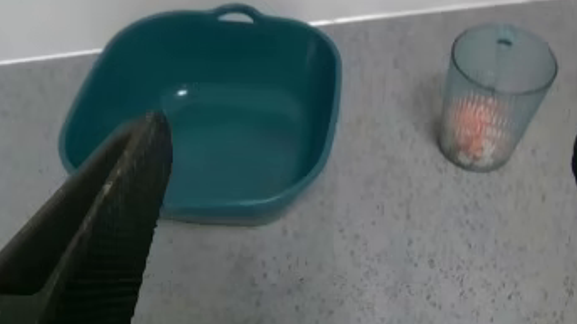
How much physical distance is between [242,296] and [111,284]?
33.9 cm

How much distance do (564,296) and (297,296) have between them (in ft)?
0.679

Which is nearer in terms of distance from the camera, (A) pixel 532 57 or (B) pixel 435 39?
(A) pixel 532 57

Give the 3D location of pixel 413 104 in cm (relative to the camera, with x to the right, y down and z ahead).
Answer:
(12.5, -5.7, 53.4)

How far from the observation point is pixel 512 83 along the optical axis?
0.450 metres

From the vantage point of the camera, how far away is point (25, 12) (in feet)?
1.841

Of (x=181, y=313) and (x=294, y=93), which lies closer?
(x=181, y=313)

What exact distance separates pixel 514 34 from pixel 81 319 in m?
0.437

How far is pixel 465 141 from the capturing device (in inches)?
17.98

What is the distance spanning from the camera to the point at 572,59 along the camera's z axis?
56.8 centimetres

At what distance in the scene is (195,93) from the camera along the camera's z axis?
0.544 m

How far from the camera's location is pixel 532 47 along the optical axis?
0.431 meters

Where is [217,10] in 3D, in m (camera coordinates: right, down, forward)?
(-0.066, -0.141, 0.509)

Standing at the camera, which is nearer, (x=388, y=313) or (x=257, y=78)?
(x=388, y=313)

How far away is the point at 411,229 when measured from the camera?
451 mm

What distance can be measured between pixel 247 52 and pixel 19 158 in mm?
233

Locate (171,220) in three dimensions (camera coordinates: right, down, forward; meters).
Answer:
(-0.097, 0.049, 0.466)

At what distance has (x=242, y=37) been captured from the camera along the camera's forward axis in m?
0.515

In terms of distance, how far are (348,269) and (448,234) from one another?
0.298ft

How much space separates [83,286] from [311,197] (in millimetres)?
395

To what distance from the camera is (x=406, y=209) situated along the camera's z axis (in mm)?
463
